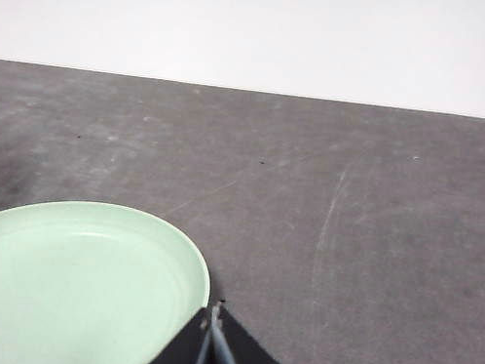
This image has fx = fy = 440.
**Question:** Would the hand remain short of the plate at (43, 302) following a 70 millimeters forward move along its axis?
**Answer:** Yes

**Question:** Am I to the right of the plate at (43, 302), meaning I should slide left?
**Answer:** Yes

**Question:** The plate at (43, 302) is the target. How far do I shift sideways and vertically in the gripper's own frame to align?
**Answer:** Left 113 millimeters and down 78 millimeters

